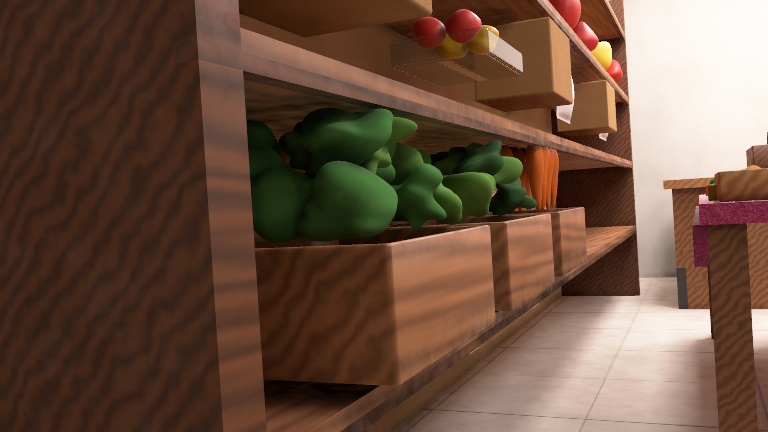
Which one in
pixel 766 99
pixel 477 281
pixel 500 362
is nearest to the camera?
pixel 477 281

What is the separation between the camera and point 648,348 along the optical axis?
12.185 ft

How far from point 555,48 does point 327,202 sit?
64.84 inches

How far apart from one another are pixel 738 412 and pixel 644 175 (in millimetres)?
4921

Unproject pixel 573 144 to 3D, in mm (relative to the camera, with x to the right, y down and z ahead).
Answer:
(796, -300, 2990)

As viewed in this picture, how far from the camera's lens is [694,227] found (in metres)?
2.05

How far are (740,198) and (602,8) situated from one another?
291.0cm

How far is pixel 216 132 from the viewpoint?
2.539 ft

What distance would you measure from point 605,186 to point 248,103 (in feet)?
15.88

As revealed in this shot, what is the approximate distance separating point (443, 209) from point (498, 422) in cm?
152.0

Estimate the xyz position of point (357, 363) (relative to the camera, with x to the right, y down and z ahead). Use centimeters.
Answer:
(-3.8, 21.1, 101.6)

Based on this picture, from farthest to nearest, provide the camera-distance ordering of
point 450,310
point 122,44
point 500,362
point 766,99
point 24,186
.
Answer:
point 766,99 → point 500,362 → point 450,310 → point 24,186 → point 122,44

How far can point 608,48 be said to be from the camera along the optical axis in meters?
4.67

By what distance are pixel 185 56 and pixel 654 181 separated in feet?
21.17

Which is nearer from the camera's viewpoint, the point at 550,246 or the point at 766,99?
the point at 550,246

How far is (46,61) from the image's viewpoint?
84.2 centimetres

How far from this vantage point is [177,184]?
770mm

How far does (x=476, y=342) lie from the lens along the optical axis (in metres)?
1.60

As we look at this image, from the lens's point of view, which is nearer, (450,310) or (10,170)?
(10,170)

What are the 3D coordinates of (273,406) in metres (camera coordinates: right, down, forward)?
(-0.162, 0.279, 1.042)

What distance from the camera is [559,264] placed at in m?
2.18

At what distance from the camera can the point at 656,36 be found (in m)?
6.55

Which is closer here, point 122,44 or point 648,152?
point 122,44
